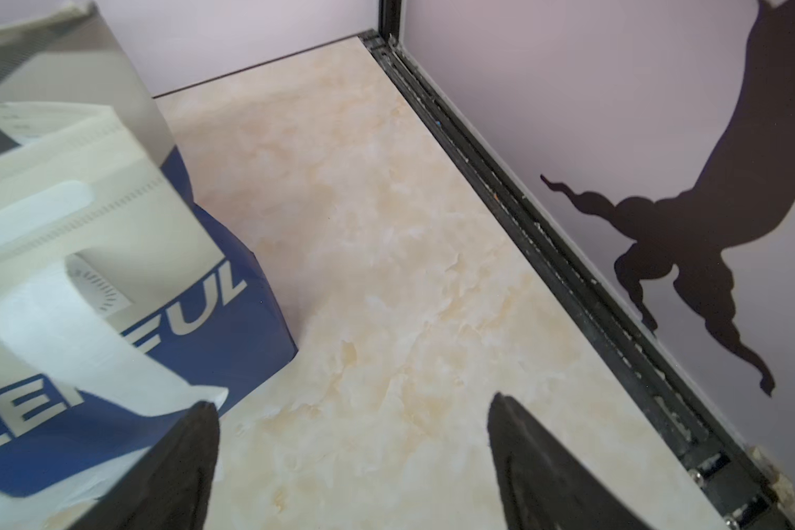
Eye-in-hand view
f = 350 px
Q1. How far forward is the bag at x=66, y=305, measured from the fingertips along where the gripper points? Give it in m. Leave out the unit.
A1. 0.050

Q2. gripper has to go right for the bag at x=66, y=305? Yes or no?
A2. no

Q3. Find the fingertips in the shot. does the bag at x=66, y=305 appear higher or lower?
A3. higher

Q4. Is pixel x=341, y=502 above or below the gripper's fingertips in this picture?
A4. below

